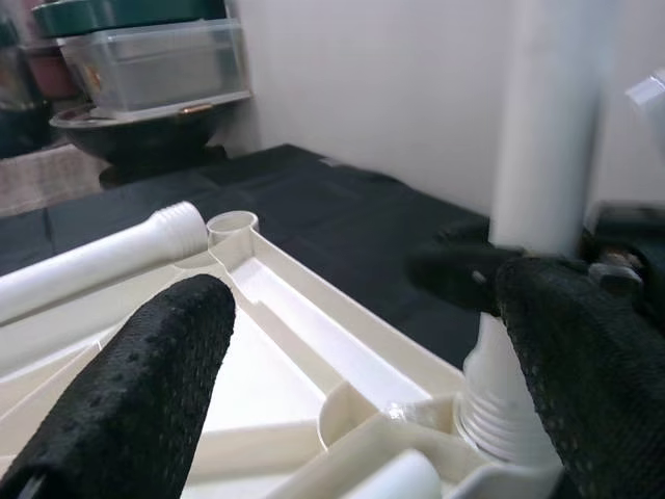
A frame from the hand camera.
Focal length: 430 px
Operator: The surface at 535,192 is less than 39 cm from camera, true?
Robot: yes
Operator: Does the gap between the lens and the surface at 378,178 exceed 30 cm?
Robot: yes
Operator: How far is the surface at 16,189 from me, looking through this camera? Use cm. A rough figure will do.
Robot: 94 cm.
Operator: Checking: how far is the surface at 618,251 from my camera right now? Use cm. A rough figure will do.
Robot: 16 cm from the camera.
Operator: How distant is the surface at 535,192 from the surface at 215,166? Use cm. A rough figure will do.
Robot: Looks like 75 cm.
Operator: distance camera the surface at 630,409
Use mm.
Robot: Close to 60 mm.
